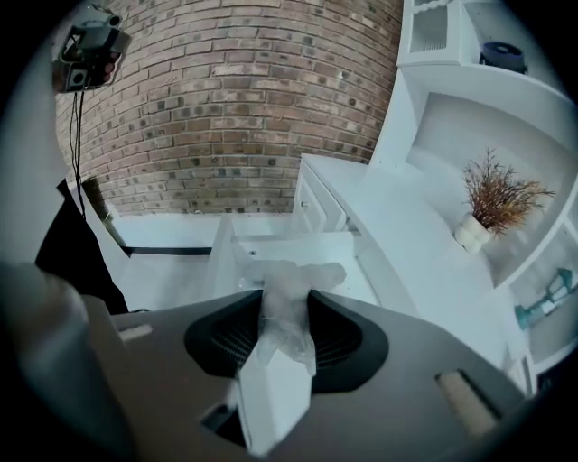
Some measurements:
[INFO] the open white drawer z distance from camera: 27 cm.
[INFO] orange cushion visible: No.
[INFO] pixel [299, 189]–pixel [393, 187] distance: 38 cm.
